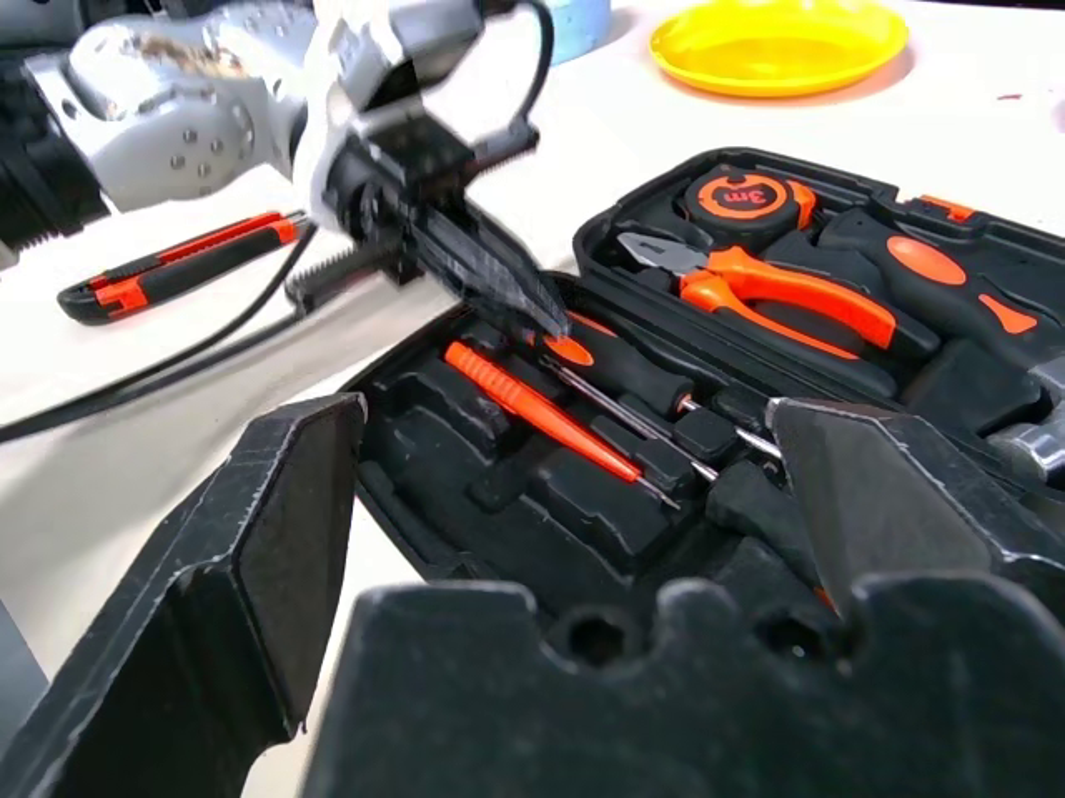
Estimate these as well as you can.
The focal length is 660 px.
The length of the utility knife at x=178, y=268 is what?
136 mm
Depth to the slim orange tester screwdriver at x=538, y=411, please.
252 mm
